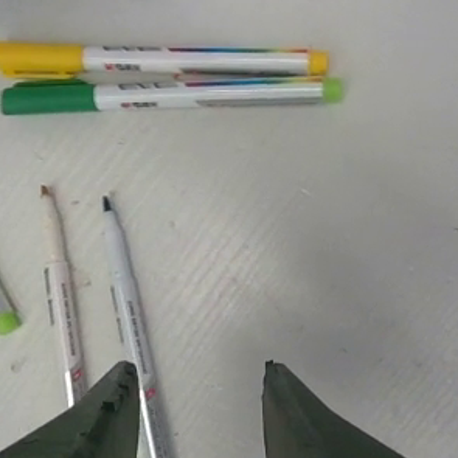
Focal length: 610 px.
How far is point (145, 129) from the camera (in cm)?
25.4
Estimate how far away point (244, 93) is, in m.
0.238
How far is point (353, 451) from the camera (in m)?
0.092
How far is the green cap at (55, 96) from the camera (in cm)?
26.2
